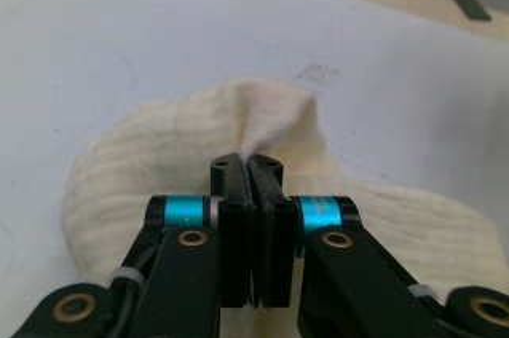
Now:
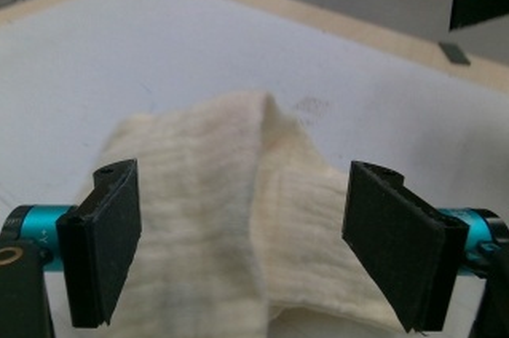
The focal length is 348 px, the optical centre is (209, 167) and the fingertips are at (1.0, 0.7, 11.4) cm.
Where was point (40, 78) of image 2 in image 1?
[4, 55]
